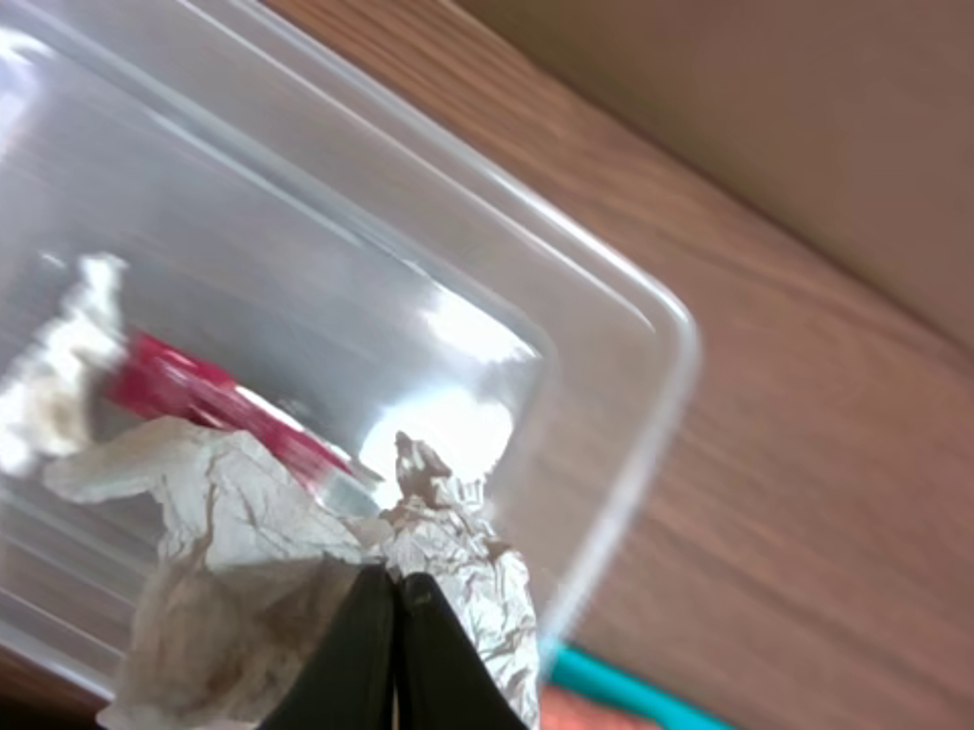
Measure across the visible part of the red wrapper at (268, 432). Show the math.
Actual size ~ 10.4 cm
Edge pixels: (121, 365), (350, 470)
Size in pixels = sqrt((350 - 121)**2 + (470 - 365)**2) = 252 px
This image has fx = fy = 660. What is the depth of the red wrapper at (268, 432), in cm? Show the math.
Depth = focal length * actual size / size in pixels = 660 * 10.4 / 252 = 27.2 cm
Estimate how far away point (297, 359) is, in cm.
29.1
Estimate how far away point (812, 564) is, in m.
0.331
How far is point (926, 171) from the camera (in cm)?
25.8
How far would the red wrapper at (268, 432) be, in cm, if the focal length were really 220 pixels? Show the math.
Depth = focal length * actual size / size in pixels = 220 * 10.4 / 252 = 9.1 cm
